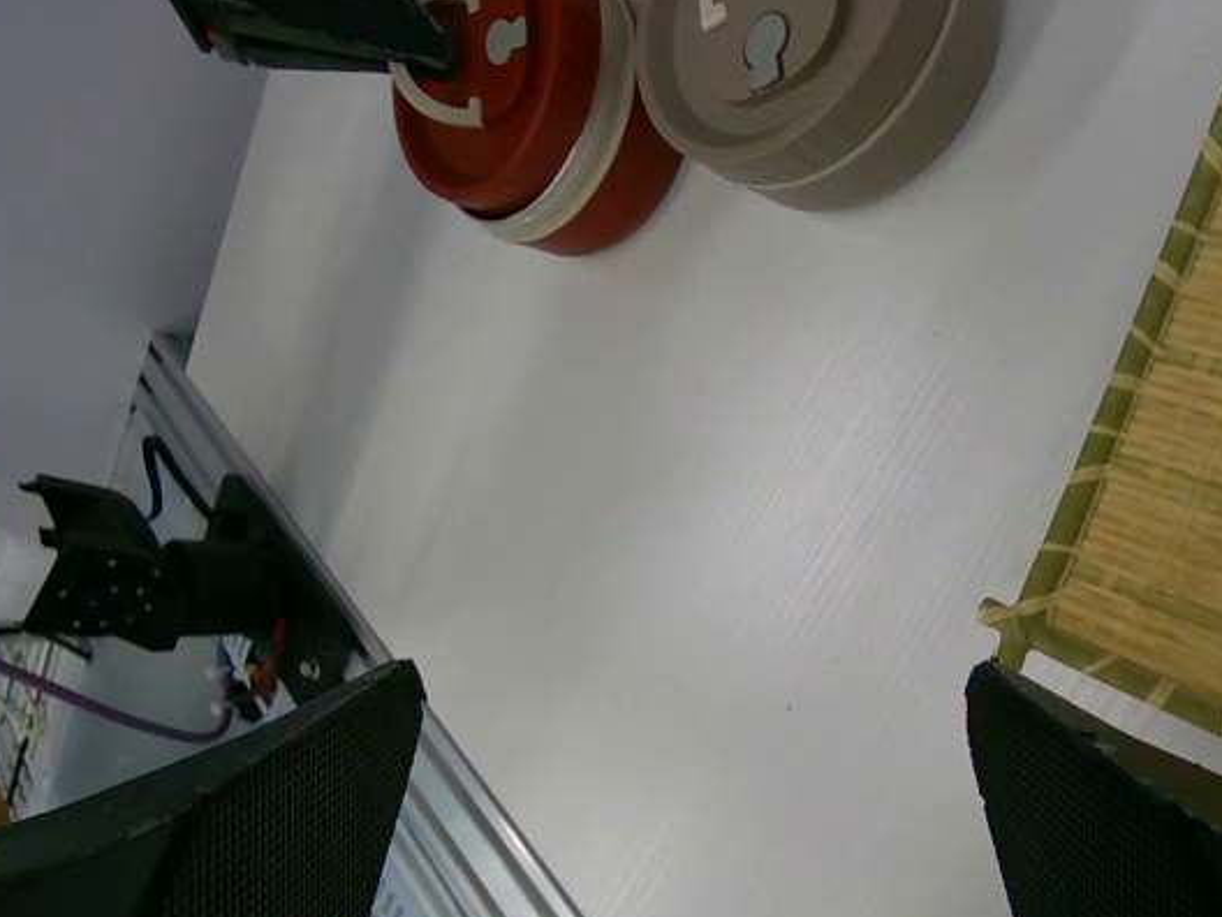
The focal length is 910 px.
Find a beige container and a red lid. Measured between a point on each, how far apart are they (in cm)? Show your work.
Beige container: pixel (815, 98), depth: about 28.2 cm
Red lid: pixel (528, 45), depth: about 34.4 cm
Gap in the image plane: about 11.5 cm
Depth gap = 34.4 - 28.2 = 6.2 cm
Distance = sqrt(gap in the image plane^2 + depth gap^2) = sqrt(11.5^2 + 6.2^2) = 13.1 cm
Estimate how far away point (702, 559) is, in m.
0.386
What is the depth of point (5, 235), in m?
0.659
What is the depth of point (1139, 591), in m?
0.264
